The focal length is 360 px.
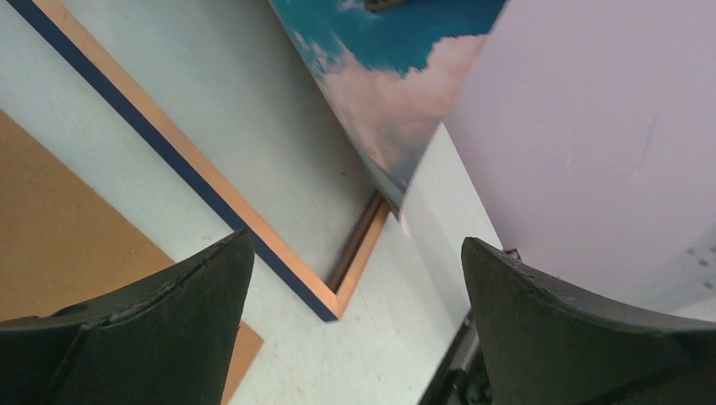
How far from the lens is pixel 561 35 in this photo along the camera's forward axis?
60.7 cm

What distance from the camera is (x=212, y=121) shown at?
1.000 feet

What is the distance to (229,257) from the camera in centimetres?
12.3

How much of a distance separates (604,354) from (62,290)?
0.242 meters

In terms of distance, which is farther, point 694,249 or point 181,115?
point 694,249

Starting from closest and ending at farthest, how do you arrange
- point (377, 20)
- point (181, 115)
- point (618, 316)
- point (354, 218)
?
1. point (618, 316)
2. point (377, 20)
3. point (181, 115)
4. point (354, 218)

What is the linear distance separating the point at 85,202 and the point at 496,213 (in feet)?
2.310

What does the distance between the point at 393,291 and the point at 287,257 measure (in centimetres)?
16.1

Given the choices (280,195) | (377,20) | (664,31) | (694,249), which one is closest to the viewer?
(377,20)

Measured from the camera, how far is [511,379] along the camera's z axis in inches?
3.95

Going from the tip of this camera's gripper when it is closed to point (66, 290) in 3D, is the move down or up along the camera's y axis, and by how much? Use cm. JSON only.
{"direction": "down", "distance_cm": 2.9}

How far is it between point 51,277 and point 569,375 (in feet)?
0.784

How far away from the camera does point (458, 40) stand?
8.62 inches

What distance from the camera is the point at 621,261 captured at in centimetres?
66.6

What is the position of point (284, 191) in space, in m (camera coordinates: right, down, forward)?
(-0.071, -0.011, 0.339)

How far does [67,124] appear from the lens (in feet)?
0.731

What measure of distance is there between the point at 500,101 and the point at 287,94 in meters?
0.461

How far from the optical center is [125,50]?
26.8 cm

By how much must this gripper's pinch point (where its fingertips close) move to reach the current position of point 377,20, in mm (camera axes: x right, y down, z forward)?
(13, -137, 85)

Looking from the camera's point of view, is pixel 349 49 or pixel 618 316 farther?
pixel 349 49

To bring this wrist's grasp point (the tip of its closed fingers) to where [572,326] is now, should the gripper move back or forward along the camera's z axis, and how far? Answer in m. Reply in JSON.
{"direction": "back", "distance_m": 0.078}

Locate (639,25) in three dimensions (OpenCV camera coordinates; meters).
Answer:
(0.432, -0.276, 0.555)

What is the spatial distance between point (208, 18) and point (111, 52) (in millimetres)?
113

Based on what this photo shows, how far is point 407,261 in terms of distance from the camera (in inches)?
17.76

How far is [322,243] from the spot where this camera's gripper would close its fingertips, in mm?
206

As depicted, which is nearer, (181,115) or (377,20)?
(377,20)

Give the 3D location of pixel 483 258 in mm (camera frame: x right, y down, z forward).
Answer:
(42, 19, 124)
